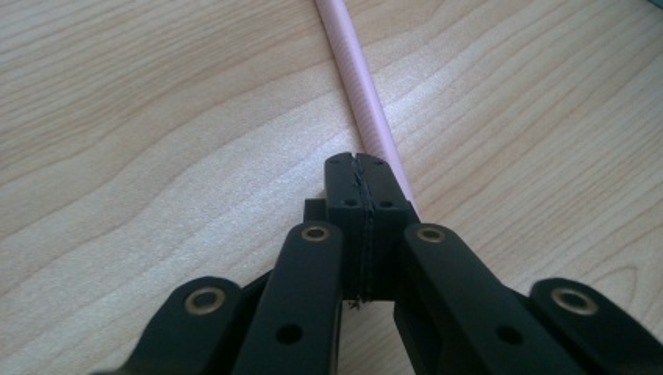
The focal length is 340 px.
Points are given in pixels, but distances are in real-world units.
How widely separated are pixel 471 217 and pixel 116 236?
0.116 m

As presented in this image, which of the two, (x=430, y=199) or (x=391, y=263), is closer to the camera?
(x=391, y=263)

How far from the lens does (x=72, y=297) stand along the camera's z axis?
9.6cm

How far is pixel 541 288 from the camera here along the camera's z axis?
0.061 m

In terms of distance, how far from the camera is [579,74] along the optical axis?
0.479 feet

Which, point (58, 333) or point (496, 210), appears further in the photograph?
point (496, 210)

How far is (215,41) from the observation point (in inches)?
4.88

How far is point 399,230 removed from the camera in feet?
0.262

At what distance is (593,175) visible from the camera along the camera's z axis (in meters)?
0.133

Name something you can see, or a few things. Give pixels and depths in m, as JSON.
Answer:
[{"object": "pink toothbrush", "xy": [363, 100], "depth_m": 0.121}]

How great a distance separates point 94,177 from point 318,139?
0.072 metres

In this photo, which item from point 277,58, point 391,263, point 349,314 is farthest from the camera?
point 277,58

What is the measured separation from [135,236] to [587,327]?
0.367ft

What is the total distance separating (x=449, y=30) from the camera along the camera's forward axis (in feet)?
0.465

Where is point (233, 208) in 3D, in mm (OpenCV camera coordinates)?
(-31, 7, 109)

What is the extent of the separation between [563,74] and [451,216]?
8.6 centimetres

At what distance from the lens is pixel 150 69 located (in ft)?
0.385

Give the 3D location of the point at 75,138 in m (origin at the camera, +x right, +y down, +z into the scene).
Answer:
(-0.082, -0.016, 0.107)
